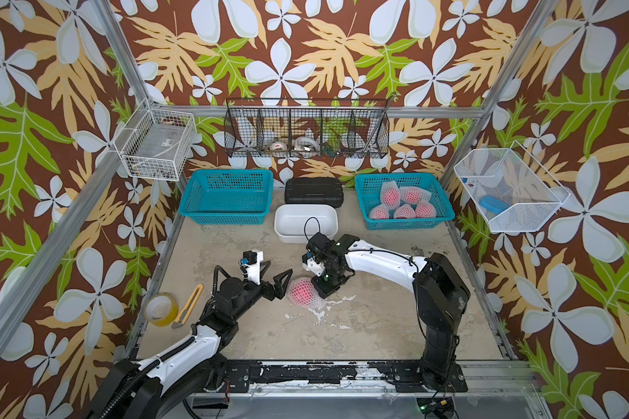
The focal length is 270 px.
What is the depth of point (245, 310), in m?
0.699
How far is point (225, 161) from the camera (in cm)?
115.5
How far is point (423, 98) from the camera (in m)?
0.932
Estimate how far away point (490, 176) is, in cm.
92.2
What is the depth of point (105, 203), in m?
0.744
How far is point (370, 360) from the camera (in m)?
0.784
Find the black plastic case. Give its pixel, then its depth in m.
(297, 189), 1.157 m
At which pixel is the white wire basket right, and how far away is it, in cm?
(511, 174), 83.9 cm
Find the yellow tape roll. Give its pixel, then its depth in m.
(162, 309), 0.880 m
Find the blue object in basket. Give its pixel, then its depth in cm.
(491, 203), 80.7 cm
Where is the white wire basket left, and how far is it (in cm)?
(156, 144), 86.8 cm
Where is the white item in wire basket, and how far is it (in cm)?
(302, 143), 101.0 cm
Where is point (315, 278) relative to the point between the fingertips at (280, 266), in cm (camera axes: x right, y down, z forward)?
10.8, 3.1, -2.0
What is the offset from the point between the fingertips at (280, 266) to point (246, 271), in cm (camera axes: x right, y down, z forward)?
-8.4, -0.7, -10.6
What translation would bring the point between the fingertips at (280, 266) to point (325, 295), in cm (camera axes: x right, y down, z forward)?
13.3, 7.3, -4.8
